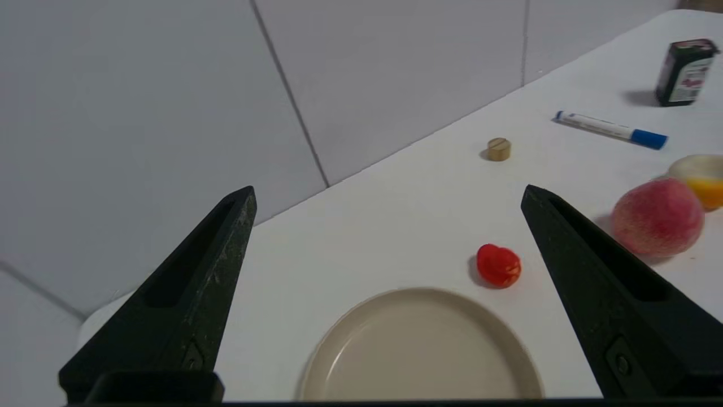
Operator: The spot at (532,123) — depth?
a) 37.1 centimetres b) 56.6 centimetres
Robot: b)
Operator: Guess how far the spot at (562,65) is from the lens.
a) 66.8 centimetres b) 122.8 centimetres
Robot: a)
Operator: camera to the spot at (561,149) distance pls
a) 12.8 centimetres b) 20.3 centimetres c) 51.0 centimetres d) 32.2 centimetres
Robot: c)
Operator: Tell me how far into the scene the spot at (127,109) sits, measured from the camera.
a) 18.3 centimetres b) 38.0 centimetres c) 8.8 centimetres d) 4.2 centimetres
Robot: b)
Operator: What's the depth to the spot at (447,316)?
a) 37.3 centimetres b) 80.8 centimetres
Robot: a)
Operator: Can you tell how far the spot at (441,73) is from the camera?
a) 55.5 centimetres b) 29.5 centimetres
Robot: a)
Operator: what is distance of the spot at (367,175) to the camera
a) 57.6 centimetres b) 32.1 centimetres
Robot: a)
